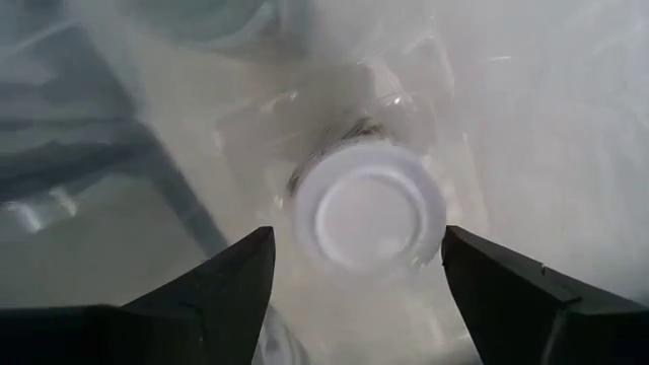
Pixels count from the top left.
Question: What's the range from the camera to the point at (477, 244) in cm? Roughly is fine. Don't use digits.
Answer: Nine centimetres.

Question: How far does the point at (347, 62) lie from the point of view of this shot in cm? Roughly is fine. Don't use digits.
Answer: Nineteen centimetres.

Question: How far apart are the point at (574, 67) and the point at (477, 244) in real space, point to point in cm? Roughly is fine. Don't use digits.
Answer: Sixteen centimetres.

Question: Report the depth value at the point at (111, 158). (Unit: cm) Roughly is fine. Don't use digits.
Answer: Twenty-one centimetres.

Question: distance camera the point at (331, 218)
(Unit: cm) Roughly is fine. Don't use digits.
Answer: Nine centimetres.

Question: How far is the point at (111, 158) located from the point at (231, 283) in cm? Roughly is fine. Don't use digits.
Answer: Nineteen centimetres.

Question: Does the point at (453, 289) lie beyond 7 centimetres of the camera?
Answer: Yes.

